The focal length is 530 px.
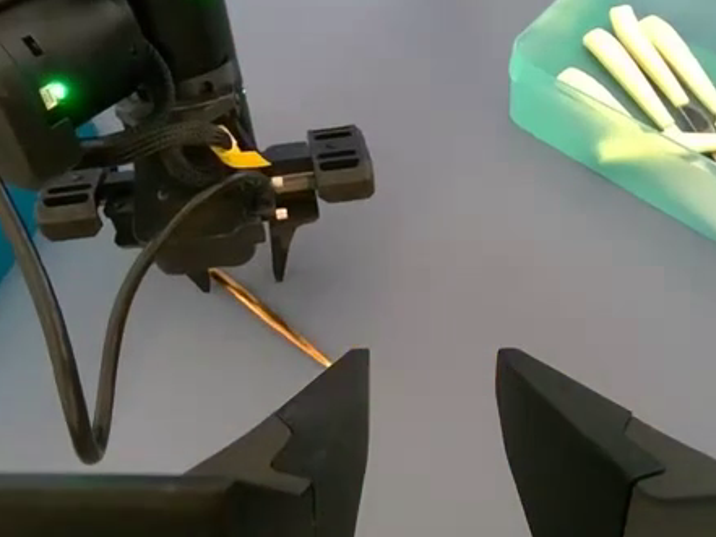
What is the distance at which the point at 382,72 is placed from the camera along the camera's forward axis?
46.3 cm

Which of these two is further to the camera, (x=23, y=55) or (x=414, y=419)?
(x=414, y=419)

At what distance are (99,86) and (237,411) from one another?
0.22m

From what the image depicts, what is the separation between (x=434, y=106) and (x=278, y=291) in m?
0.20

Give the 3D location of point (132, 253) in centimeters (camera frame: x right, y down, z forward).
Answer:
(-17.0, -1.1, 40.4)

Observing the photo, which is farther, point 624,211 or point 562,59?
point 562,59

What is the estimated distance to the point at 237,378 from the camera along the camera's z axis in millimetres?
359

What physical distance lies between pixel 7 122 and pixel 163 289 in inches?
8.87

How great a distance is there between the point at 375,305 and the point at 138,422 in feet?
0.58

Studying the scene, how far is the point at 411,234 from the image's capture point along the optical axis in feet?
1.30

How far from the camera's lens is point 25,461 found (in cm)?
34.4

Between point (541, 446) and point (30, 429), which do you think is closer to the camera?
point (541, 446)

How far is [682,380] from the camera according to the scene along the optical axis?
0.34 metres

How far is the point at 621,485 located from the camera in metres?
0.06

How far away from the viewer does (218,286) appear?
38.8 centimetres

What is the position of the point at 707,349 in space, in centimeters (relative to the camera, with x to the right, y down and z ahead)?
(24.0, 5.6, 34.7)

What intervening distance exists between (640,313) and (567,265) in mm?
60

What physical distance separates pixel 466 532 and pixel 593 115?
28.8cm

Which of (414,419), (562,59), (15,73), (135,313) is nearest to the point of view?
(15,73)

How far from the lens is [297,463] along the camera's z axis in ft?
0.20

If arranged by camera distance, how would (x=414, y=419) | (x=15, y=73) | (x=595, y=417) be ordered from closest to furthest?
(x=595, y=417) < (x=15, y=73) < (x=414, y=419)

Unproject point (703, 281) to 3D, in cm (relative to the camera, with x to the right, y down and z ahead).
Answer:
(25.1, 1.0, 36.7)

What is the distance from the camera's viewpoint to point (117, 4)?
0.634 feet
